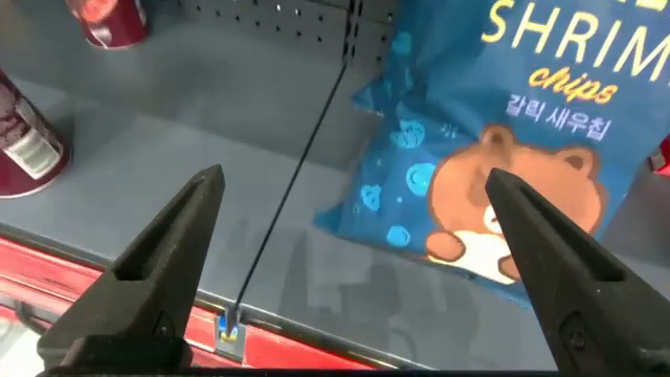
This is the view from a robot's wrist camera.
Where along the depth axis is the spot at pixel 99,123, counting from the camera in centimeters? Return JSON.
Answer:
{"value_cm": 31.6}
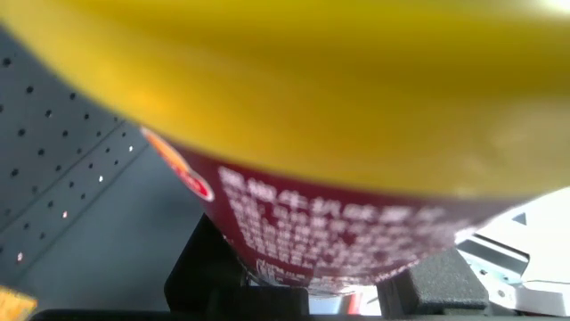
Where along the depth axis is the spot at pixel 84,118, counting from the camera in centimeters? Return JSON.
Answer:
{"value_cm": 27.7}
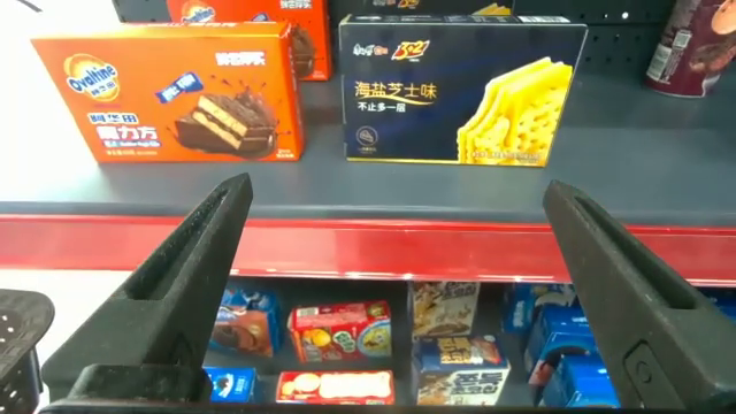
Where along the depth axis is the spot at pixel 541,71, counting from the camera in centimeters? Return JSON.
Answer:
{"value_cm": 25.9}
